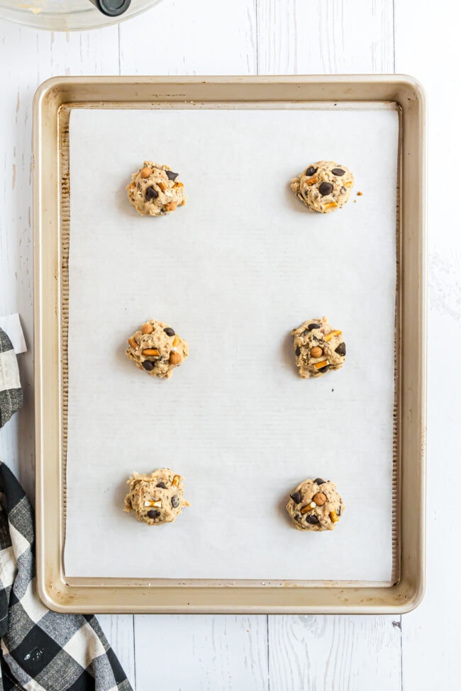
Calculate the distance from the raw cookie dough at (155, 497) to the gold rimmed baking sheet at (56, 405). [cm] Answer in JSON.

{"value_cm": 11.8}

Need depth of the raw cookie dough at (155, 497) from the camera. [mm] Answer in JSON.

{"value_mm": 718}

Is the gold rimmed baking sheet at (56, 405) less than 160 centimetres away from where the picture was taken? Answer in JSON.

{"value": true}

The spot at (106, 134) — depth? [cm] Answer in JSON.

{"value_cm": 73.7}

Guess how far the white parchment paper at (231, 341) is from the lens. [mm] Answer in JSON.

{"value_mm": 740}

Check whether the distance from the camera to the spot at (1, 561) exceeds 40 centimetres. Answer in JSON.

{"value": true}

